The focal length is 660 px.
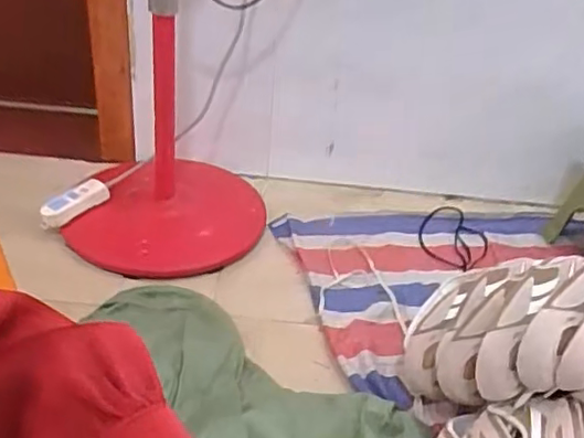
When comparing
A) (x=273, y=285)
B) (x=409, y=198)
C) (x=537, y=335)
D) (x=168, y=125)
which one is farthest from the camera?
(x=409, y=198)

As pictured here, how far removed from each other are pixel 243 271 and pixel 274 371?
0.958 ft

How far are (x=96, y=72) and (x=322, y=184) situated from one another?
0.759 meters

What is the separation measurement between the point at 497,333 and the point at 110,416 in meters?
0.667

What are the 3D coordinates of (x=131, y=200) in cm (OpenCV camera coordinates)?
(-35.9, -4.1, 150.2)

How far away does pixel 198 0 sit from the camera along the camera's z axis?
151.2 cm

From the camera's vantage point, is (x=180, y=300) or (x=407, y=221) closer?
(x=180, y=300)

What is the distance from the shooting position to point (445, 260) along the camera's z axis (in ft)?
4.741

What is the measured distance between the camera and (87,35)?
1930mm

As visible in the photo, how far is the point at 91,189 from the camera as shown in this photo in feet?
4.891

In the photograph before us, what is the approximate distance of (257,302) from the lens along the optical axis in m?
1.265

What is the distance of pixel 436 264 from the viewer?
1.453 metres

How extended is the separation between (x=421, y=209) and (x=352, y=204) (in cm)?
19.9

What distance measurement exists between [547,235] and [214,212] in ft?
2.496

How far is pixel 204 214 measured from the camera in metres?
1.499

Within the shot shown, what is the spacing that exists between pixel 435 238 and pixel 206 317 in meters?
0.586

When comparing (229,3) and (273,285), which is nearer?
(273,285)

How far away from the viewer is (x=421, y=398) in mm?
1003

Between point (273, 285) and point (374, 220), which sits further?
point (374, 220)

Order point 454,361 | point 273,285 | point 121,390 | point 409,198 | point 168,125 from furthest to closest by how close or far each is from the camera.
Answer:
point 409,198 → point 168,125 → point 273,285 → point 454,361 → point 121,390

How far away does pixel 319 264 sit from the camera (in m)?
1.369

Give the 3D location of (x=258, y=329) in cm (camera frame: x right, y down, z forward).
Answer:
(-5.9, 19.8, 118.8)

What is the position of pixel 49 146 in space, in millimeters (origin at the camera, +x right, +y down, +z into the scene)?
(-744, -222, 2059)
